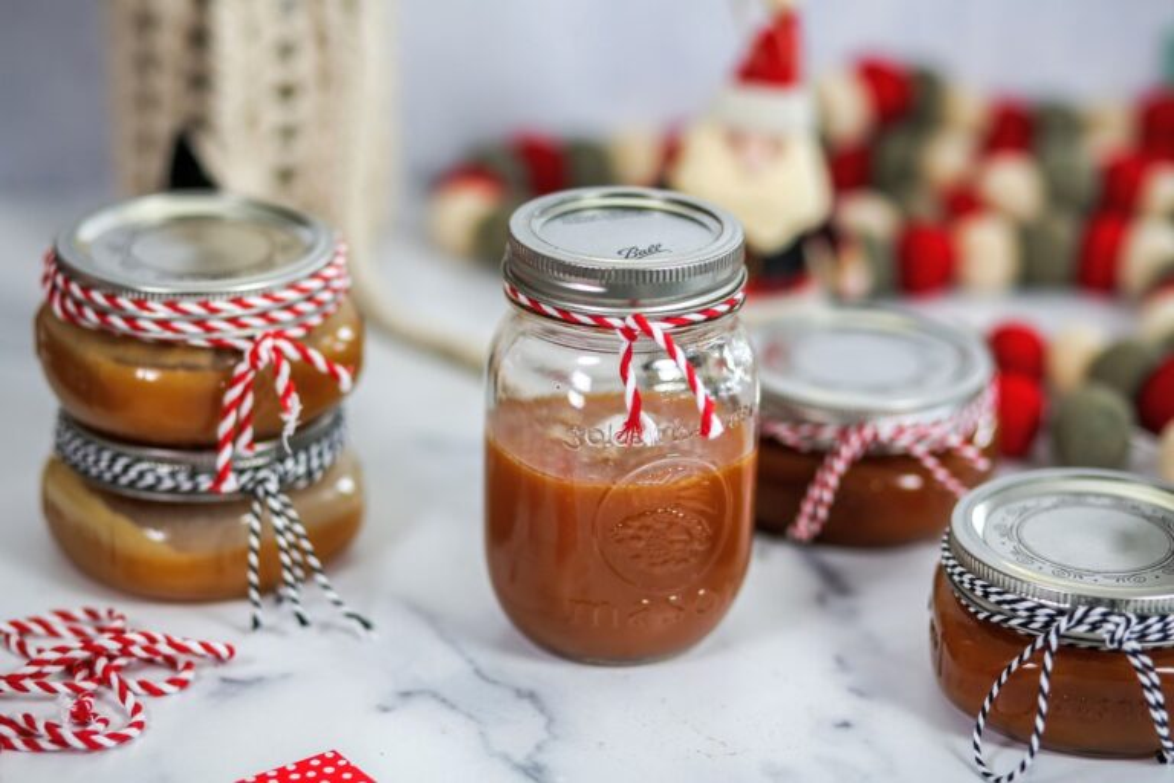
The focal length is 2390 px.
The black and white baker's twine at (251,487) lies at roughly 0.730m from the camera.
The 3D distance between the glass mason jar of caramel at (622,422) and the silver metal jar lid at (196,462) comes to 0.133m.
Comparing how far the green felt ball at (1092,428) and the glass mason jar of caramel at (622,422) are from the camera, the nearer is the glass mason jar of caramel.
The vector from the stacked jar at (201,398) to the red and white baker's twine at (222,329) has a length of 0.022m.
